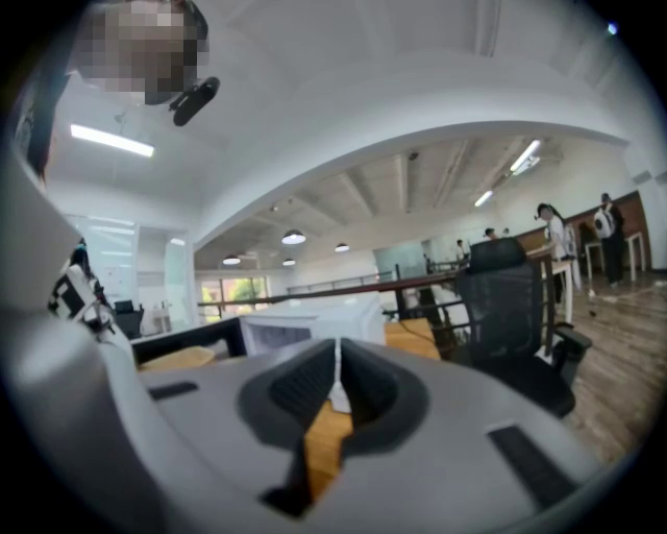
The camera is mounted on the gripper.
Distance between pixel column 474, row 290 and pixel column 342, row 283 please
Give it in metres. 5.61
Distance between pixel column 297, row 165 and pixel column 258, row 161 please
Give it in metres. 0.79
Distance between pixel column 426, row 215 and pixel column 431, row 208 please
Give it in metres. 0.38
